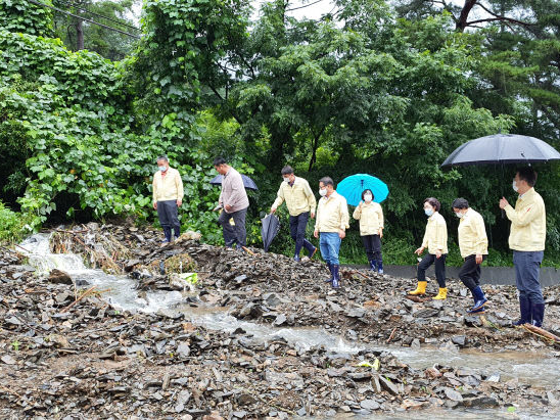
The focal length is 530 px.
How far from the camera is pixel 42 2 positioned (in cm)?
1541

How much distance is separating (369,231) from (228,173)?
123 inches

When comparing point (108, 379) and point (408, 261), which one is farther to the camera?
point (408, 261)

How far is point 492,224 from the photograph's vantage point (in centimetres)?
1823

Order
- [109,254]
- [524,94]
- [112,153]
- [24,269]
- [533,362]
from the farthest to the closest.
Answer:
[524,94]
[112,153]
[109,254]
[24,269]
[533,362]

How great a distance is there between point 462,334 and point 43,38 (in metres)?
13.5

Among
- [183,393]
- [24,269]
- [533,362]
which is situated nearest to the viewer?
[183,393]

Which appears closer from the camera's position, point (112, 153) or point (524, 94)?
point (112, 153)

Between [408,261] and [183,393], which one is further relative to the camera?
[408,261]

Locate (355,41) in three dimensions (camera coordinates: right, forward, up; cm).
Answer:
(194, 1366, 435)

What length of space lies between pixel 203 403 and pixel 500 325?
14.2 ft

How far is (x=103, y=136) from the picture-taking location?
1405cm

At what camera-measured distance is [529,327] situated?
6.47 metres

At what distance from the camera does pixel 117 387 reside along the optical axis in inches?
167

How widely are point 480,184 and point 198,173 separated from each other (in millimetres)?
8607

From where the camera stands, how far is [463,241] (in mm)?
7463

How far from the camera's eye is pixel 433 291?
9.72 m

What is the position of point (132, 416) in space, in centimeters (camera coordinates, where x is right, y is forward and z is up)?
(-109, 394, -153)

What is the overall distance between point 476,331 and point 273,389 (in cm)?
327

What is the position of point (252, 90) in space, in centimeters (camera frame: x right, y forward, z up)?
(-68, 1327, 299)

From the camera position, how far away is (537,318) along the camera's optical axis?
21.3 ft

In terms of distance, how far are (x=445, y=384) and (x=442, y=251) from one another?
12.4ft

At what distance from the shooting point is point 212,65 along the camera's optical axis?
15113mm
